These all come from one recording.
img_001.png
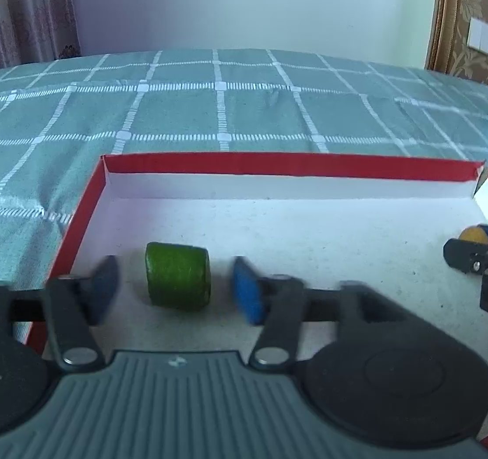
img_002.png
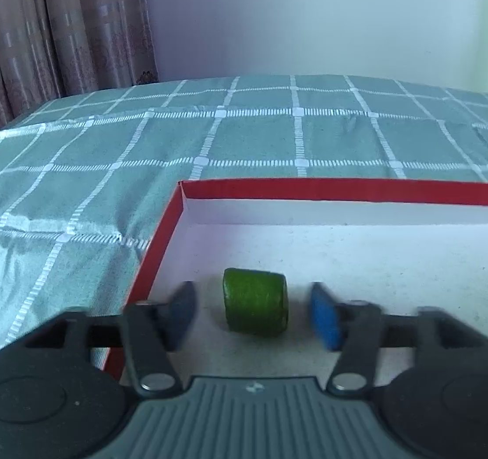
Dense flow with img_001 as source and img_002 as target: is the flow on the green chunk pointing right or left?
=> Right
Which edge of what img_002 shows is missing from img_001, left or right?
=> Left
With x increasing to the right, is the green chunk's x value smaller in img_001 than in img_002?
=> Yes
